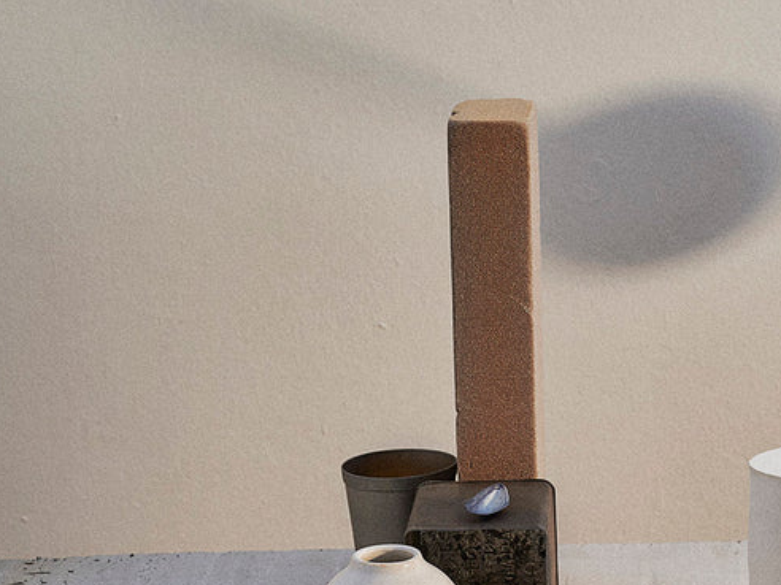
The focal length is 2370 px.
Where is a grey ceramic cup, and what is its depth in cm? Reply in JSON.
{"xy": [389, 489], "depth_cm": 136.9}
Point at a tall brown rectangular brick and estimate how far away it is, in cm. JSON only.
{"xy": [496, 286], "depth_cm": 134.2}
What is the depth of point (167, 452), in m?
1.913
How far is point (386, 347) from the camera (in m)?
1.893
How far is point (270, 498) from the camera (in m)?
1.938
